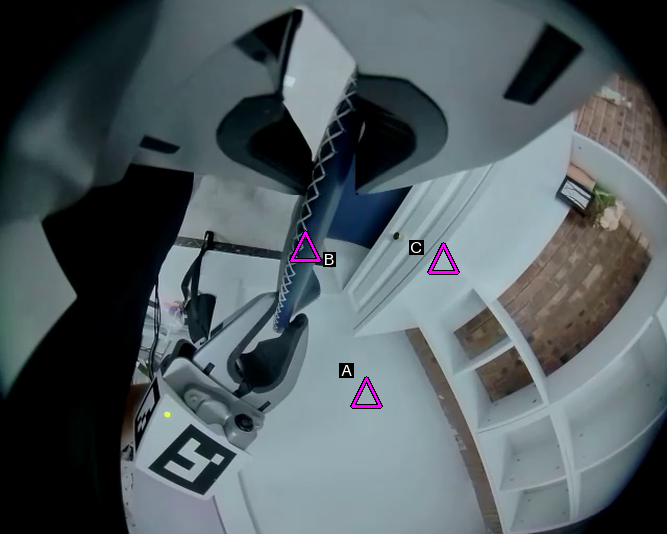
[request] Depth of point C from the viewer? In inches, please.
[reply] It's roughly 11.3 inches from the lens.
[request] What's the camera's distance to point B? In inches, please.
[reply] It's roughly 4.6 inches from the lens.
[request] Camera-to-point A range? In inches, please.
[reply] 24.7 inches, roughly.
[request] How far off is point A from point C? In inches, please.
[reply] Roughly 27.7 inches in a straight line.
